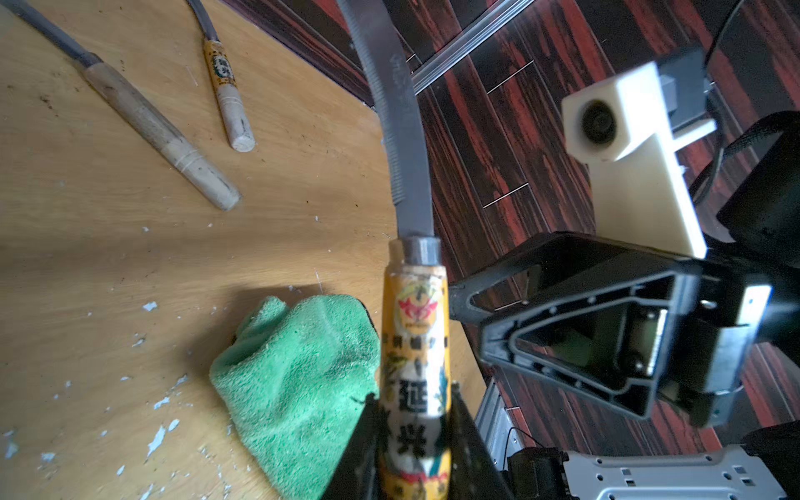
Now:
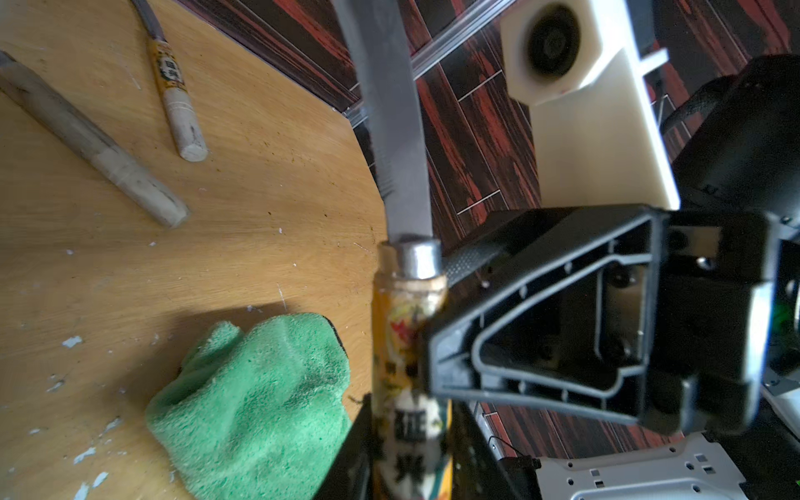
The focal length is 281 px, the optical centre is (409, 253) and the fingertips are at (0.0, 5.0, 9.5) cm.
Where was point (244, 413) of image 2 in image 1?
[291, 378]
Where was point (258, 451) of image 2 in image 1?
[303, 414]
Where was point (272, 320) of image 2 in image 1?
[313, 298]
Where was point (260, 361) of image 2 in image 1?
[304, 333]
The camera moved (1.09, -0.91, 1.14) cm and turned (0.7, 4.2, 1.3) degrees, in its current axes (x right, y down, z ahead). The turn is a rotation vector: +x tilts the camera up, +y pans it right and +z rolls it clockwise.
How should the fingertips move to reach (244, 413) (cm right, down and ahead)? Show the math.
Same point in image 1: (291, 378)
Lens distortion: small
Without the rotation = (291, 378) rotated by (-0.7, -4.2, -1.3) degrees = (268, 390)
Disparity in x = 268 - 244 = 24 px
Pixels from centre = 268 - 409 = -141 px
Depth = (focal length * move right - pixels from centre * move ahead) / disparity = (281 * 1.09 - (-141) * 1.14) / 24 = (306.29 - (-160.74)) / 24 = 467.03 / 24 = 19.5 cm
Right of the camera ~ -11.5 cm
Down from the camera ~ 10.4 cm
From the fingertips = (right, down, depth) - fingertips = (-11.5, 10.4, 19.5) - (0.0, 5.0, 9.5) = (-11.5, 5.4, 10.0) cm
Between the fingers? no
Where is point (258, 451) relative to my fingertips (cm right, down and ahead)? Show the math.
Same point in image 1: (303, 414)
Lens distortion: small
Without the rotation = (303, 414) rotated by (-0.7, -4.2, -1.3) degrees = (282, 426)
Disparity in y = 426 - 451 = -25 px
Pixels from centre = 426 - 253 = 173 px
Depth = (focal length * move down - pixels from centre * move ahead) / disparity = (281 * (-0.91) - 173 * 1.14) / (-25) = (-255.71 - 197.22) / (-25) = -452.93 / (-25) = 18.1 cm
Right of the camera ~ -9.8 cm
Down from the camera ~ 12.0 cm
From the fingertips = (right, down, depth) - fingertips = (-9.8, 12.0, 18.1) - (0.0, 5.0, 9.5) = (-9.8, 7.0, 8.6) cm
Between the fingers? no
